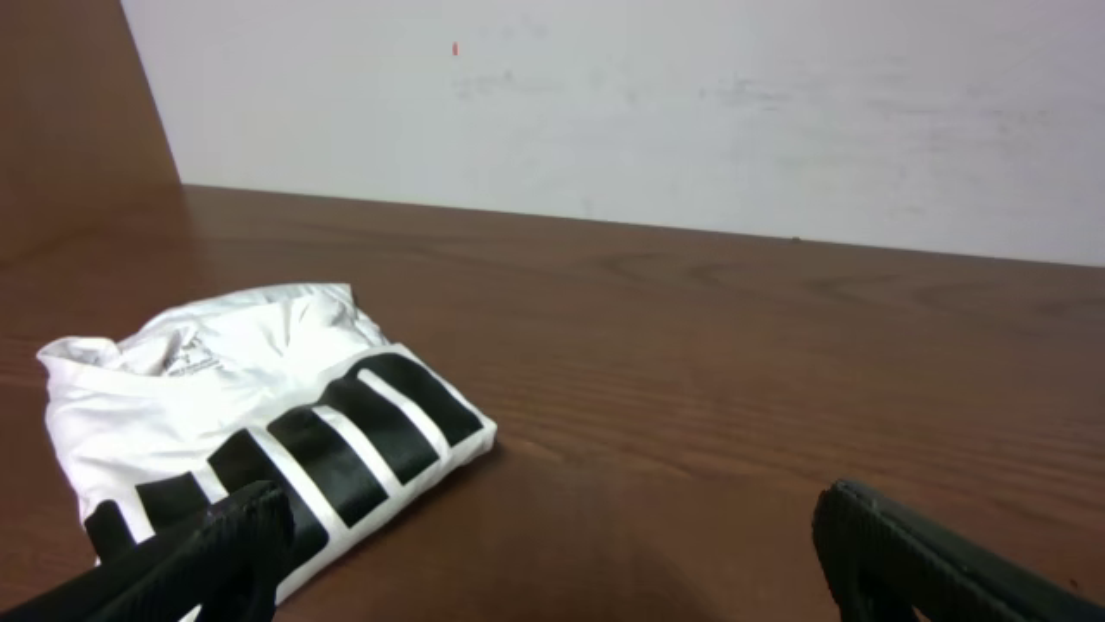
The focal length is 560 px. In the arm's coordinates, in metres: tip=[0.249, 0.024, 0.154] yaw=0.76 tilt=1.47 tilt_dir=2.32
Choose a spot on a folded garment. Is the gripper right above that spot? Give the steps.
Folded garment: at (328, 441)
Going straight down, the gripper lands: below the image
Offset right in the image ≈ -0.099 m
Offset up in the image ≈ 0.128 m
Image right, in the arm's axes = (cos(yaw), sin(yaw)) = (cos(0.76), sin(0.76)) = (0.725, 0.689)
Image up, in the arm's axes = (-sin(yaw), cos(yaw)) = (-0.689, 0.725)
Move = offset right × image right + offset up × image up = -0.099 × (0.725, 0.689) + 0.128 × (-0.689, 0.725) = (-0.160, 0.025) m
Target = tip + move = (0.249, 0.024) + (-0.160, 0.025) = (0.089, 0.049) m
Distance to move = √((-0.160)² + 0.025²) = 0.162 m
Lined up (within 0.02 m)? 0.162 ≥ 0.02, so no
